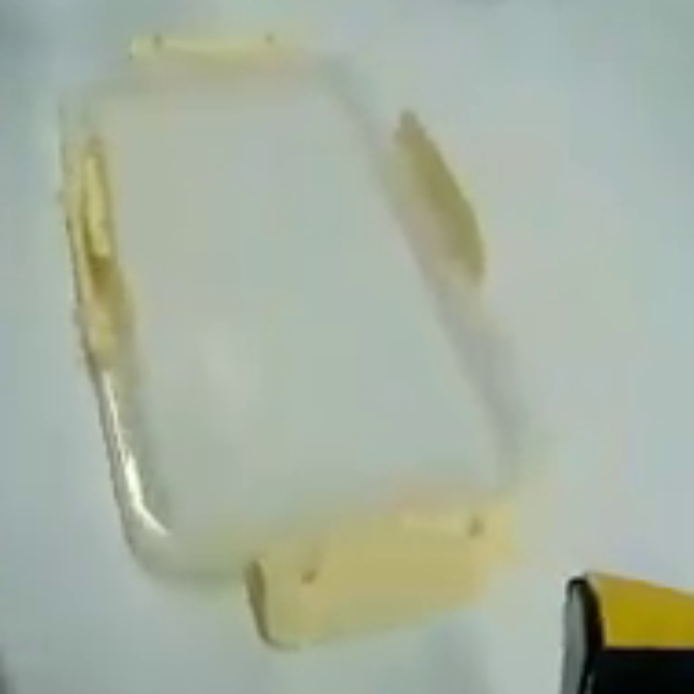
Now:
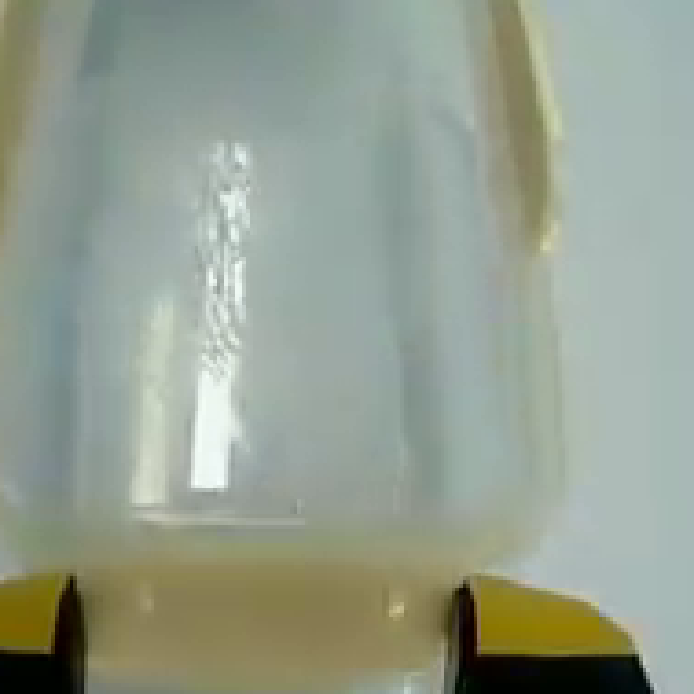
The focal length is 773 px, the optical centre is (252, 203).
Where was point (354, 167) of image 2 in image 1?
out of view
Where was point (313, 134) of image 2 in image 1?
out of view
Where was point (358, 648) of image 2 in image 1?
moved
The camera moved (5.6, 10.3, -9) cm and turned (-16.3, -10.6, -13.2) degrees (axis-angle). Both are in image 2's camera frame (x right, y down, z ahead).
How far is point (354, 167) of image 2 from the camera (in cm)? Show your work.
Match in image 1: out of view, so can't triangulate
Estimated depth: about 20.7 cm
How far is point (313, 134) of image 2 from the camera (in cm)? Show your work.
Match in image 1: out of view, so can't triangulate
Estimated depth: about 21.0 cm
